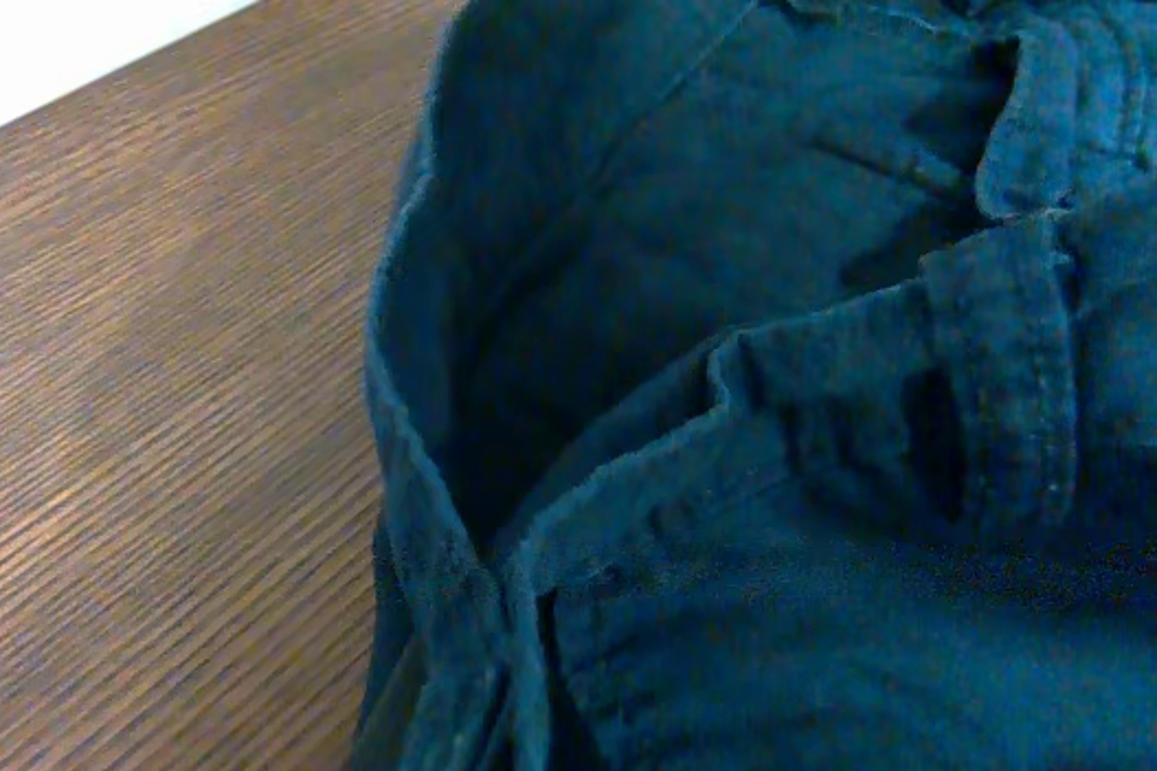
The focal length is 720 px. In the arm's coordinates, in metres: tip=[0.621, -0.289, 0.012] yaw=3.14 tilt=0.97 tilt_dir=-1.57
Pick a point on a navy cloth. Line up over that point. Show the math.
Navy cloth: pixel (773, 321)
Spot straight below the gripper: (472, 671)
Error right in the image ≈ 0.059 m
Error up in the image ≈ 0.066 m
Image right, in the arm's axes = (cos(yaw), sin(yaw)) = (cos(3.14), sin(3.14)) = (-1.000, 0.002)
Image up, in the arm's axes = (-sin(yaw), cos(yaw)) = (-0.002, -1.000)
Move = error right · image right + error up · image up = 0.059 · (-1.000, 0.002) + 0.066 · (-0.002, -1.000) = (-0.059, -0.066) m
Goal = tip + move = (0.621, -0.289) + (-0.059, -0.066) = (0.562, -0.355) m
Length of the move = √((-0.059)² + (-0.066)²) = 0.089 m
Lined up before moving (within 0.02 m)? 0.089 ≥ 0.02, so no
